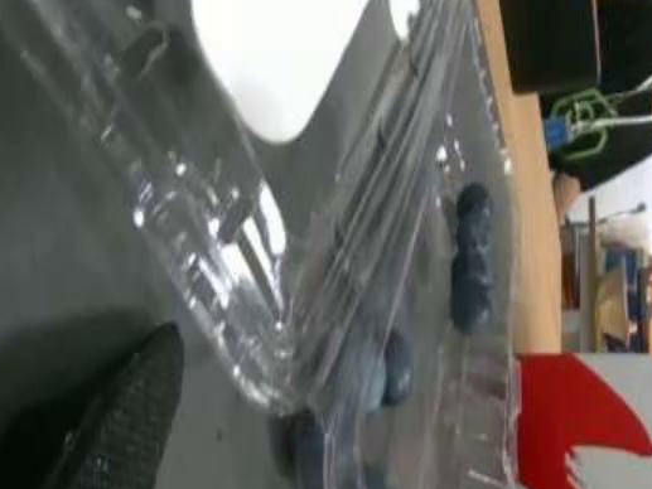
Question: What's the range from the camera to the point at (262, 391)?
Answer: Approximately 14.8 cm.

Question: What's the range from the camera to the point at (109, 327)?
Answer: Approximately 11.2 cm.

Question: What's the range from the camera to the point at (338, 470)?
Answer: Approximately 16.7 cm.

